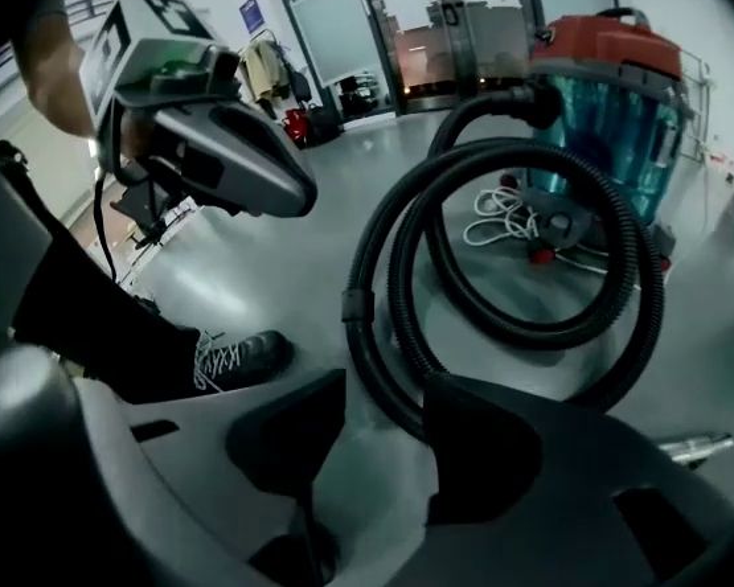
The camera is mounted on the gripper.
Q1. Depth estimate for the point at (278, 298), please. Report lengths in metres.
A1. Maybe 0.510 m.

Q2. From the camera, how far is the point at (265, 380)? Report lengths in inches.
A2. The depth is 14.6 in.

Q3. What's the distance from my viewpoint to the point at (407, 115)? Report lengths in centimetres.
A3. It's about 183.8 cm away.

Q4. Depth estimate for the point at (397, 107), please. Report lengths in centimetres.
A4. Estimated at 179.4 cm.

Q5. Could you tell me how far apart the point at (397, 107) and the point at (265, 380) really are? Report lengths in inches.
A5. Close to 111.3 in.

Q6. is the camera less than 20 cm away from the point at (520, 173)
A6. no

